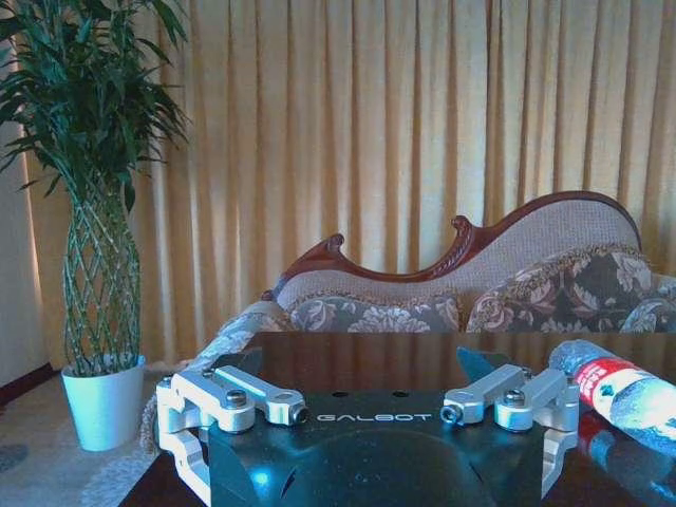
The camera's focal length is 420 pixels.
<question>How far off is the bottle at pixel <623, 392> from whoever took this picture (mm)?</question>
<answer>Roughly 394 millimetres from the viewpoint.</answer>
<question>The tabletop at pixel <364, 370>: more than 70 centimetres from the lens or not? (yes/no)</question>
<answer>No</answer>
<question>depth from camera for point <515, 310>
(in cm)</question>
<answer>It's roughly 159.6 centimetres from the lens.</answer>
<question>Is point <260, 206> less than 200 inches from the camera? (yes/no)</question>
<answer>Yes</answer>
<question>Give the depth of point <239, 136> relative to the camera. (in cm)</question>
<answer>I'd estimate 237.6 centimetres.</answer>
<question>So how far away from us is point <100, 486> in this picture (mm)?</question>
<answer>Looks like 1557 millimetres.</answer>
